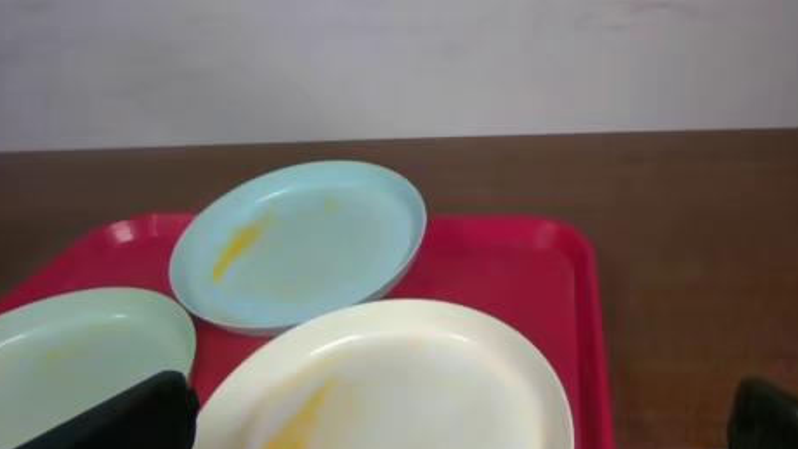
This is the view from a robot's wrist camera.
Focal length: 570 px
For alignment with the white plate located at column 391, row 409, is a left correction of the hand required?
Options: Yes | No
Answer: Yes
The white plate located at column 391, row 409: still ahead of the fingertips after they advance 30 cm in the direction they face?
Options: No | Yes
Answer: No
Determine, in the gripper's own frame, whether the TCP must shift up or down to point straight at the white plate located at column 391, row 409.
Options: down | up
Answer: down
